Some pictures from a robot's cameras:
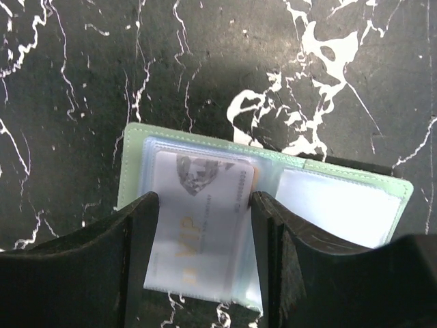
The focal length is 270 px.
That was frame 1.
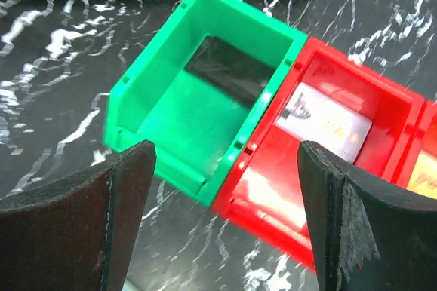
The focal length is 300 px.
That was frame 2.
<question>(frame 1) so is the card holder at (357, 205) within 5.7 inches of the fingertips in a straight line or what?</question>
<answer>Yep.</answer>
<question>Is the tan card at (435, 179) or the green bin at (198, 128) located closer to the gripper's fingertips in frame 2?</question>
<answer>green bin</answer>
